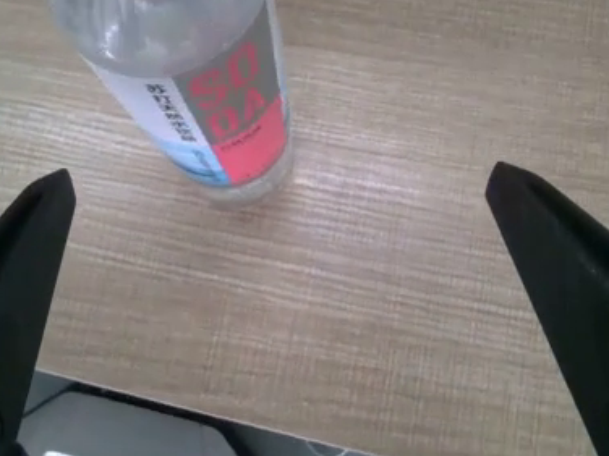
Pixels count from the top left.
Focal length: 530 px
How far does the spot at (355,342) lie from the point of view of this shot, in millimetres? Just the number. 254
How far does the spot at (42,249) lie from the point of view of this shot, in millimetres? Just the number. 100
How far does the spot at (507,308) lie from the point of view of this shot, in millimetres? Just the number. 259
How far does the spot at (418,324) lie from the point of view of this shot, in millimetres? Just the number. 257
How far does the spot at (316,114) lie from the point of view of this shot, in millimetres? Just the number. 278
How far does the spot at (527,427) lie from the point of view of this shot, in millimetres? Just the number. 251
